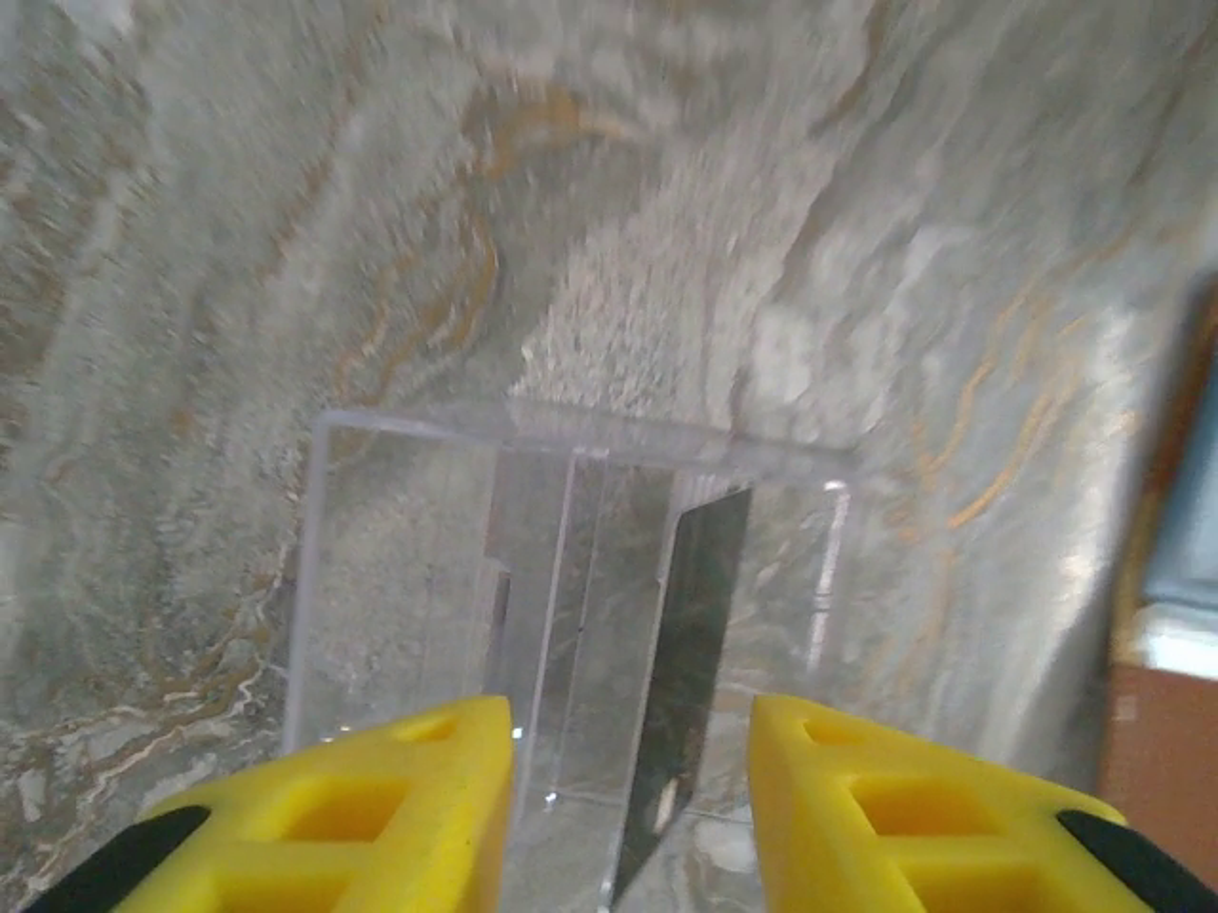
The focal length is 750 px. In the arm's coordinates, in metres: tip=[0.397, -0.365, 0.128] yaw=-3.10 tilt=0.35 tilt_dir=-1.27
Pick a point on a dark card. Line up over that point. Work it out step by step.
Dark card: pixel (695, 630)
Where the gripper would land: (665, 546)
Offset right in the image ≈ 0.008 m
Offset up in the image ≈ -0.022 m
Image right, in the arm's axes = (cos(yaw), sin(yaw)) = (cos(-3.10), sin(-3.10)) = (-0.999, -0.042)
Image up, in the arm's axes = (-sin(yaw), cos(yaw)) = (0.042, -0.999)
Move = offset right × image right + offset up × image up = 0.008 × (-0.999, -0.042) + (-0.022) × (0.042, -0.999) = (-0.009, 0.022) m
Goal = tip + move = (0.397, -0.365) + (-0.009, 0.022) = (0.388, -0.343) m
Length of the move = √((-0.009)² + 0.022²) = 0.024 m
Lined up to begin with (within 0.02 m)? 0.024 ≥ 0.02, so no
